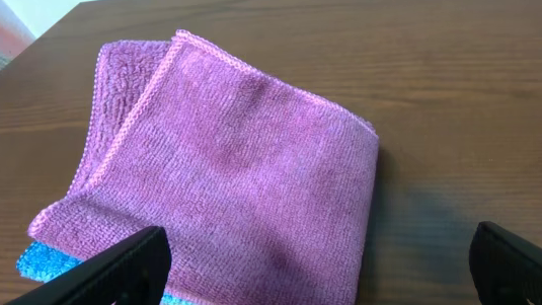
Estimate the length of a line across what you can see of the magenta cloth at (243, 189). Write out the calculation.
Real span ≈ 15.5 cm
Edges: (89, 127), (363, 238)
Apparent span = sqrt((363 - 89)^2 + (238 - 127)^2) = 296 px
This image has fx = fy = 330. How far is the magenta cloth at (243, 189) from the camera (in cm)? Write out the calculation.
Depth = focal length * real span / apparent span = 330 * 15.5 / 296 = 17.3 cm
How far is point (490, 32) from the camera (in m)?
0.365
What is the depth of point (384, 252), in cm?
22.0
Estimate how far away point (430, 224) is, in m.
0.228
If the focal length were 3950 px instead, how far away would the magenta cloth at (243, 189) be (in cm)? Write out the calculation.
Depth = focal length * real span / apparent span = 3950 * 15.5 / 296 = 206.8 cm
